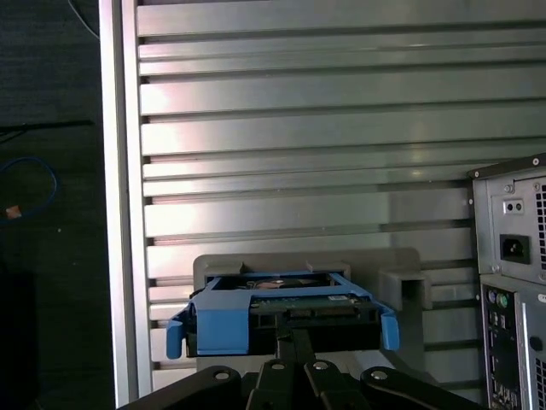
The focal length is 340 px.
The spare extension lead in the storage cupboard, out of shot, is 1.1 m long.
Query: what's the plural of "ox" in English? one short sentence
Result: The plural of "ox" is "oxen".
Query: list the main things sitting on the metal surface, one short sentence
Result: There's a blue-framed drive caddy in a grey holder, and part of a computer case on the right.
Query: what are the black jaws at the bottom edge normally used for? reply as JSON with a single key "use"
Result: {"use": "gripping and holding objects"}
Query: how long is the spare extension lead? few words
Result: 1.1 m
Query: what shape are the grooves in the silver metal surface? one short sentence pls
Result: They're long, straight, parallel slots.
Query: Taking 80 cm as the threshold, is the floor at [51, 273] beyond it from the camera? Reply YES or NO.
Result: YES
